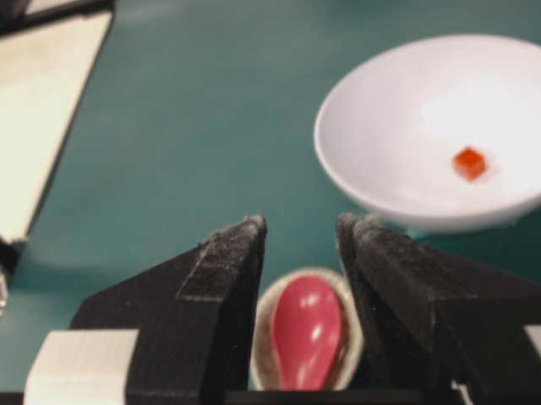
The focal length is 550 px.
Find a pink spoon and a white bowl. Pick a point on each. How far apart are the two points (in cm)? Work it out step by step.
Pink spoon: pixel (307, 332), depth ≈ 28.8 cm
White bowl: pixel (433, 97), depth ≈ 36.5 cm
Gap in the image plane ≈ 16.6 cm
Depth gap = 36.5 - 28.8 = 7.7 cm
Total distance = sqrt(gap in the image plane^2 + depth gap^2) = sqrt(16.6^2 + 7.7^2) = 18.3 cm
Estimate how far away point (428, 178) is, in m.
0.346
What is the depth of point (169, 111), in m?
0.505
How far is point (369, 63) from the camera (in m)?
0.363
